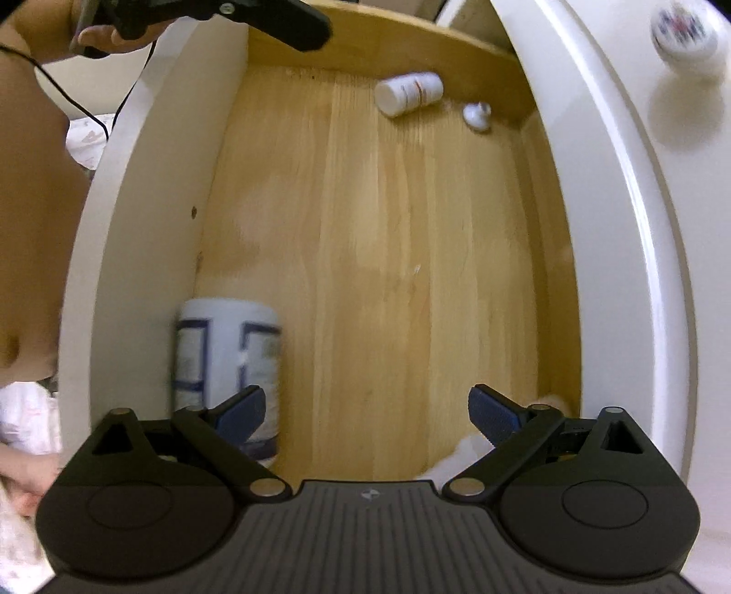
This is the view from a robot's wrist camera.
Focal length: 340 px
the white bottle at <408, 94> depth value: 237 mm
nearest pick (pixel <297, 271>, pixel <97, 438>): pixel <97, 438>
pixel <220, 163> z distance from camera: 217 mm
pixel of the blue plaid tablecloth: can't see any blue plaid tablecloth
